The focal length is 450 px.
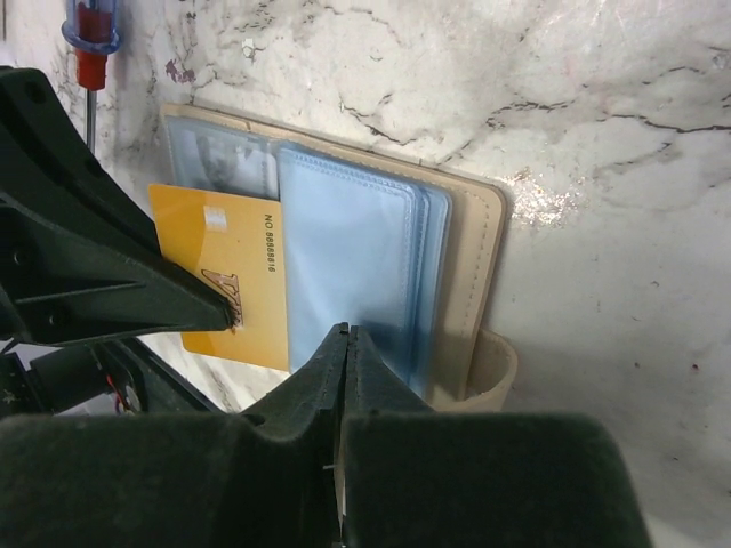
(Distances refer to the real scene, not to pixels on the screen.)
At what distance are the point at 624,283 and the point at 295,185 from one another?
0.097 m

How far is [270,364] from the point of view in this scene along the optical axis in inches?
7.83

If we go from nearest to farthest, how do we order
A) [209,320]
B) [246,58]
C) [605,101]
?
[605,101] < [246,58] < [209,320]

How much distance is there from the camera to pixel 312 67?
13.8 centimetres

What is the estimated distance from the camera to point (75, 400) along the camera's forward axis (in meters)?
0.458

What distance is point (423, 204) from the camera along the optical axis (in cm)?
11.9

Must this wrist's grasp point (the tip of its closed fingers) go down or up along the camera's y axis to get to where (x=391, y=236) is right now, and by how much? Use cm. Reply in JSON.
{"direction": "up", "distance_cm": 3.1}

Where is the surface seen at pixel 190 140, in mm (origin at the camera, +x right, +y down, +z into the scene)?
(-72, -55, 179)

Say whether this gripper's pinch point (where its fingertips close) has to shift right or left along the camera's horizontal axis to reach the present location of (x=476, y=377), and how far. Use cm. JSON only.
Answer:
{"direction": "right", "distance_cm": 3.8}

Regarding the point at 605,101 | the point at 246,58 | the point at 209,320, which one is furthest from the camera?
the point at 209,320

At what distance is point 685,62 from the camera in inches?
3.04

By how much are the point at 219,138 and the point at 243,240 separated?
0.040 m

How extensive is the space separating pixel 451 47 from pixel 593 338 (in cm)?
7.7

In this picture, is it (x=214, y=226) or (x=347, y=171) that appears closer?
(x=347, y=171)

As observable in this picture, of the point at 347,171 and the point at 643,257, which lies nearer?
the point at 643,257

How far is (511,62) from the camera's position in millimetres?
97

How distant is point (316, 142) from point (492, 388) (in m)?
0.094

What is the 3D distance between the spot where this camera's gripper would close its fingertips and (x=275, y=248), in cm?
4.4

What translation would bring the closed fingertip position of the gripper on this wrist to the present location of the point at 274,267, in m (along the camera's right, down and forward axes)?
(-0.030, -0.023, 0.021)

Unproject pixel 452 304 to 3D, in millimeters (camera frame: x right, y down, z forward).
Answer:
(24, 8, 129)

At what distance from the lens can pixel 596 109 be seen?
0.089 meters

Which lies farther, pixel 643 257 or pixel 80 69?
pixel 80 69

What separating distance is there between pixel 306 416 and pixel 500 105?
79mm

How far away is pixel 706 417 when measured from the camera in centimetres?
9.4

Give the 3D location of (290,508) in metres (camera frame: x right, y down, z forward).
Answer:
(-0.010, 0.029, 0.055)

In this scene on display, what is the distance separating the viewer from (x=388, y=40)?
0.117 meters

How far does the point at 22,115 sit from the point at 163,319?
0.090 meters
